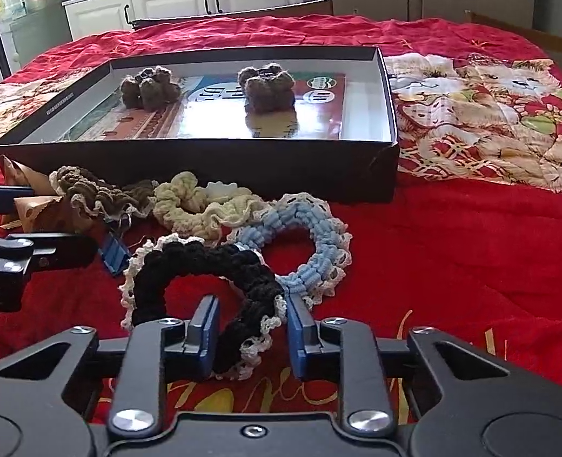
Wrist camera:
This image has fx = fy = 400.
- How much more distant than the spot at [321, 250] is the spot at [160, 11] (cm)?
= 155.6
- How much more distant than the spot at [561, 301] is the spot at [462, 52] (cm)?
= 29.7
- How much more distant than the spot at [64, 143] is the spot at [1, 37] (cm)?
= 127.8
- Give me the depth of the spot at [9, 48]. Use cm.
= 161.7
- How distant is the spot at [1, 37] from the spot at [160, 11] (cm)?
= 87.0
